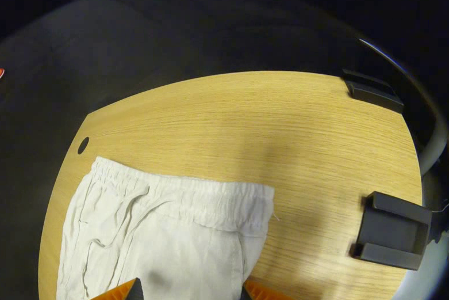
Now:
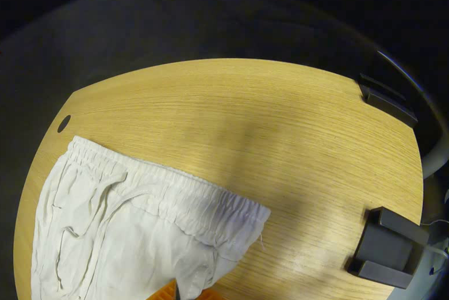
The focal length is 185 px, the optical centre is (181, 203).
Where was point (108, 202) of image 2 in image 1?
[133, 213]
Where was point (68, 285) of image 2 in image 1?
[94, 292]
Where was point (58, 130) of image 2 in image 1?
[79, 151]
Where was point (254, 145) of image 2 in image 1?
[254, 152]
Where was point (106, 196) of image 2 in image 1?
[130, 208]
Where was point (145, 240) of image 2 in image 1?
[171, 242]
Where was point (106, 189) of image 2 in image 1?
[131, 202]
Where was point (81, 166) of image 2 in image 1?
[106, 184]
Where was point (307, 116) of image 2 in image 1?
[299, 120]
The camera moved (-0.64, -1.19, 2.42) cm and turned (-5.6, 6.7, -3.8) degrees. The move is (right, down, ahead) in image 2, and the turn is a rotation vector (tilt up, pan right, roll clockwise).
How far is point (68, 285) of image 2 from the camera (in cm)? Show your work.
Same point in image 1: (94, 292)
Lens distortion: too large to triangulate
Depth ≈ 21.2 cm
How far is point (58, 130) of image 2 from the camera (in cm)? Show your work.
Same point in image 1: (79, 151)
Lens distortion: too large to triangulate
Depth ≈ 36.7 cm
